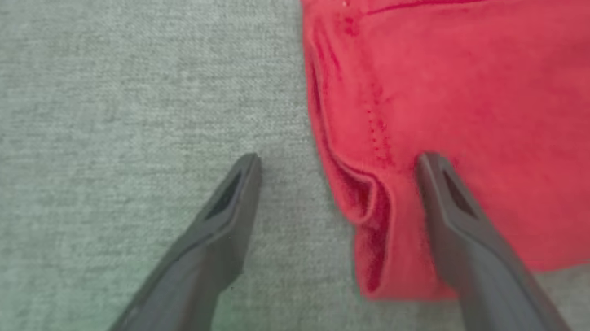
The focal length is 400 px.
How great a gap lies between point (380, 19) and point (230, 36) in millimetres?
47

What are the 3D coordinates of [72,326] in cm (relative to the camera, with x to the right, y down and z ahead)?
(-5.0, 3.6, 9.4)

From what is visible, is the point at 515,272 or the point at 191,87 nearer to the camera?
the point at 515,272

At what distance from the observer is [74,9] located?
124 mm

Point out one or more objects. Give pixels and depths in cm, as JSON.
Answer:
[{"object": "garment", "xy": [588, 88], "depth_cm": 10.8}]

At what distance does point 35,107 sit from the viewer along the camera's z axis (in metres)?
0.11

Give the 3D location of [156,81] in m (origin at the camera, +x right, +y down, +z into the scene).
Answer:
(-0.038, -0.023, 0.114)

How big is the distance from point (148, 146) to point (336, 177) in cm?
5.0

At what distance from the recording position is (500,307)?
64 millimetres

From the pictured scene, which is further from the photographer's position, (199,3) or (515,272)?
(199,3)

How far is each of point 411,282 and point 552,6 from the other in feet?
0.33

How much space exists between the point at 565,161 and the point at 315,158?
0.07 m

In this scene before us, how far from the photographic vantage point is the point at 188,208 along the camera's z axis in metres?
0.10

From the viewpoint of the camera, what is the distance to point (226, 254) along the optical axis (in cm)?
8.3

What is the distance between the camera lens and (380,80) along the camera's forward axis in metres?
0.11

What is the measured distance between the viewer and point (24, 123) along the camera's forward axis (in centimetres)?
11.1

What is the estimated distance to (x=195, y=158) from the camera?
105 millimetres

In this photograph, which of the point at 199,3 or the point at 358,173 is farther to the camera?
the point at 199,3
